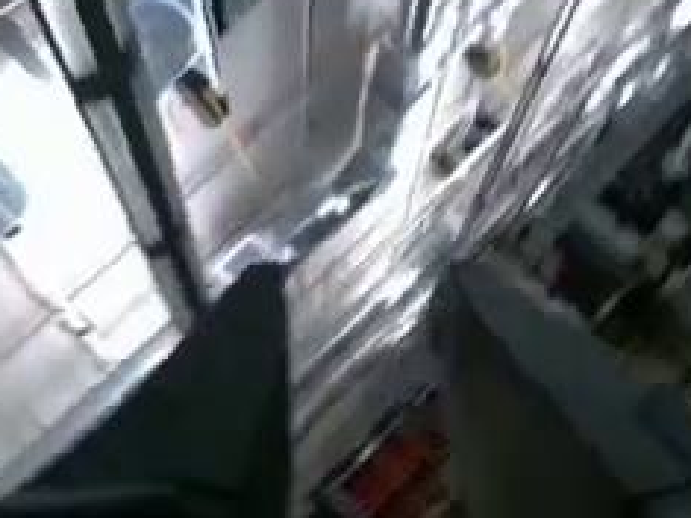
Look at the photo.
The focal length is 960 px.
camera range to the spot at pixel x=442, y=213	4.16 m
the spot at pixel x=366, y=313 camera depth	4.36 m
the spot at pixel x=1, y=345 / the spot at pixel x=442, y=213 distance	2.10 m
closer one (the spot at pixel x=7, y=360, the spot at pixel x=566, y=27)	the spot at pixel x=7, y=360
